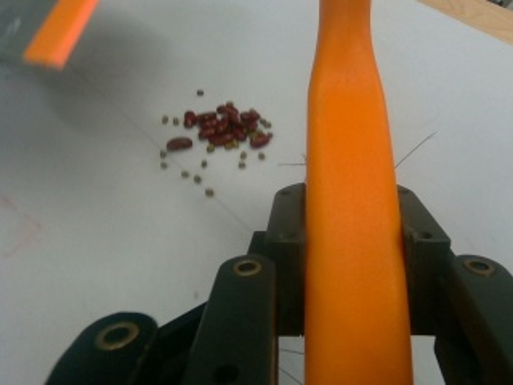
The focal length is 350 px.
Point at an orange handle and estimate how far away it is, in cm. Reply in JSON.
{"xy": [356, 324], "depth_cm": 7.2}
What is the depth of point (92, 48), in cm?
30.0
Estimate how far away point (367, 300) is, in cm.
7.5
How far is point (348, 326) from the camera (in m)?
0.072
